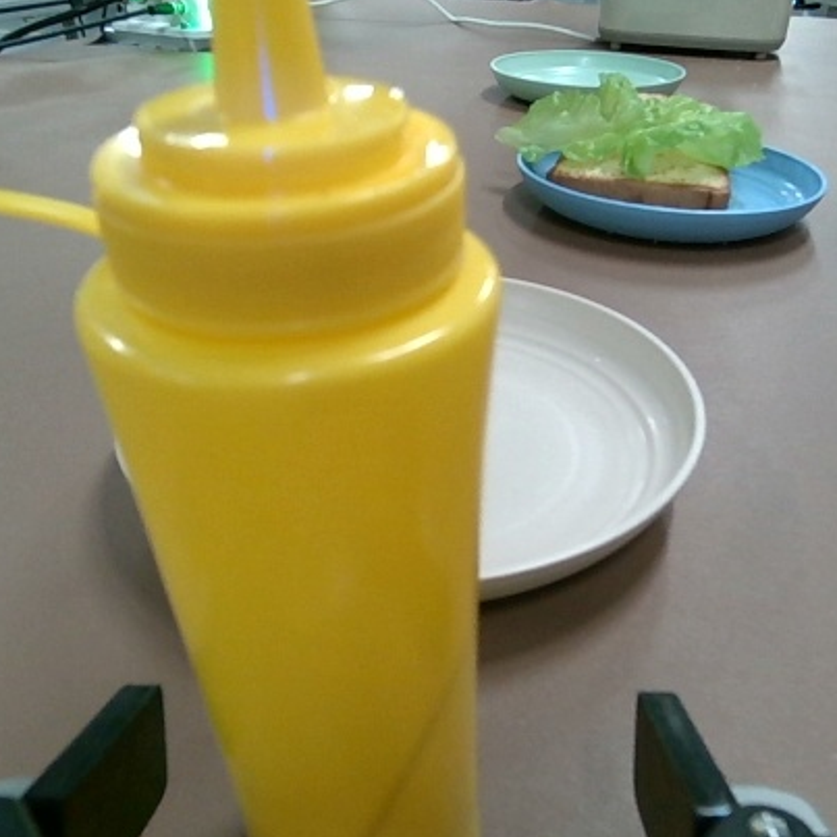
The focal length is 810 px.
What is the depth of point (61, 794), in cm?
11.3
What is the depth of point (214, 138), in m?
0.07
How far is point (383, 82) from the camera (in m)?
0.85
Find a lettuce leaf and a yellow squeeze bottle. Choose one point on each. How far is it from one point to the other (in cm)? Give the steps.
Lettuce leaf: pixel (609, 121), depth ≈ 53.9 cm
Yellow squeeze bottle: pixel (285, 306), depth ≈ 7.5 cm
Offset across the image ≈ 22.1 cm
Depth offset = 53.9 − 7.5 = 46.4 cm
Distance = √(offset across the image² + depth offset²) = √(22.1² + 46.4²) = 51.4 cm
